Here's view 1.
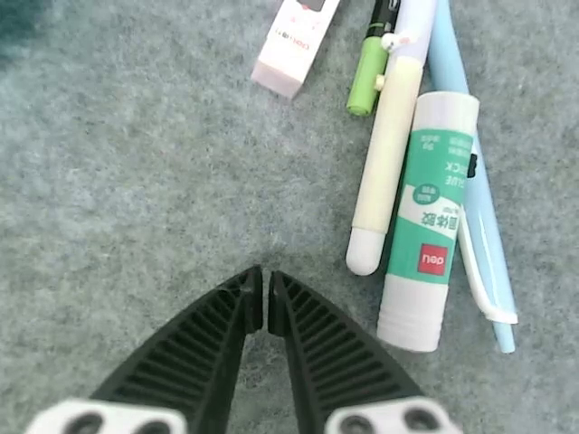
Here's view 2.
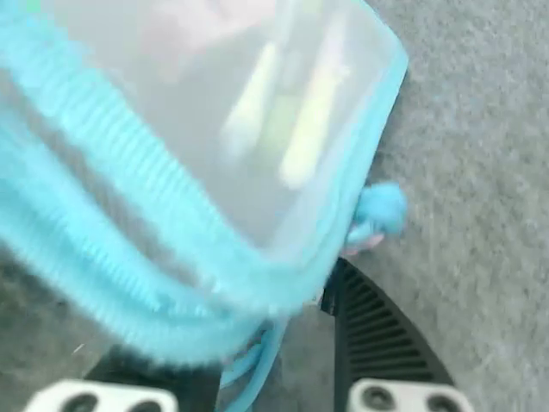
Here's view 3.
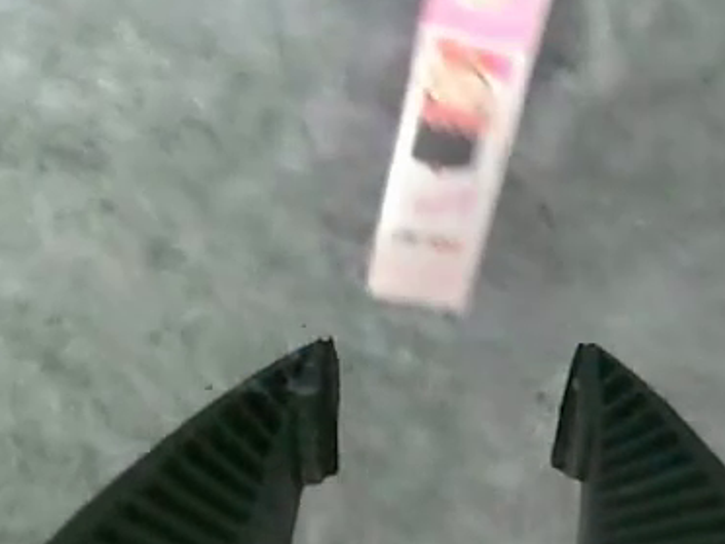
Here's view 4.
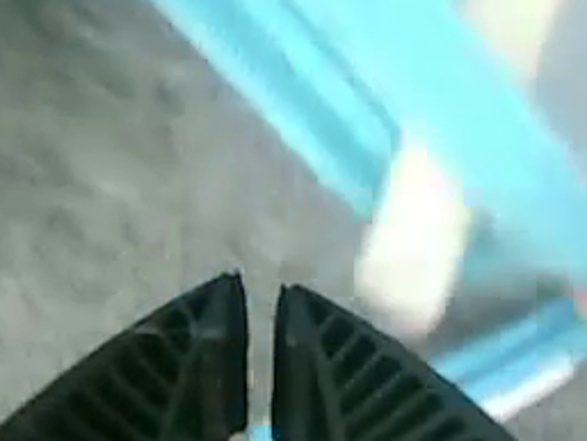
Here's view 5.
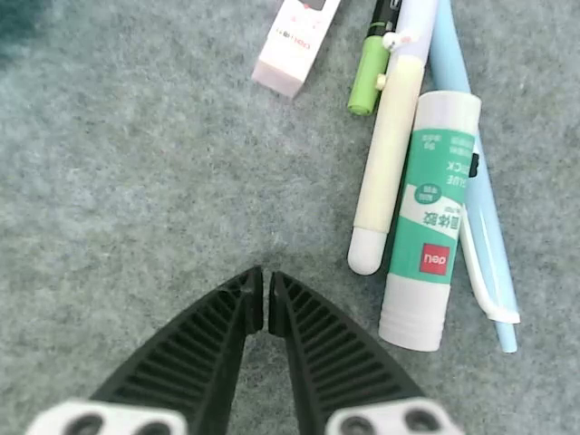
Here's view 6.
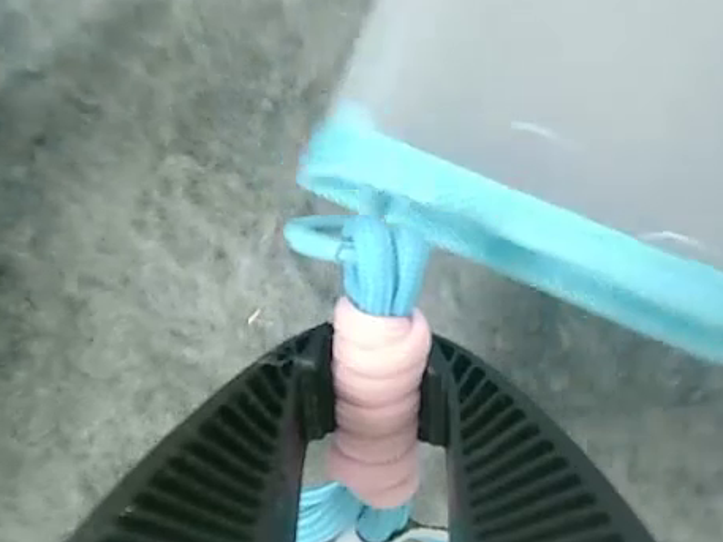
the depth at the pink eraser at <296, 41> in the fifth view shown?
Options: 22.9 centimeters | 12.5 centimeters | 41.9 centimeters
12.5 centimeters

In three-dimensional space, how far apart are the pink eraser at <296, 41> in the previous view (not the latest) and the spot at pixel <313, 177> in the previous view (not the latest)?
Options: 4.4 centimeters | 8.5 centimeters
4.4 centimeters

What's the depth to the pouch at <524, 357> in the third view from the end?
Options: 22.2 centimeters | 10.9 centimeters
22.2 centimeters

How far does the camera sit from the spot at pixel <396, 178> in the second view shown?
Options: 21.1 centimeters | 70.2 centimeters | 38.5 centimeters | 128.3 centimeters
21.1 centimeters

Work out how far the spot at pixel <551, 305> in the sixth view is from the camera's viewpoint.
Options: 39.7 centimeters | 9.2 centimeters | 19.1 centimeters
19.1 centimeters

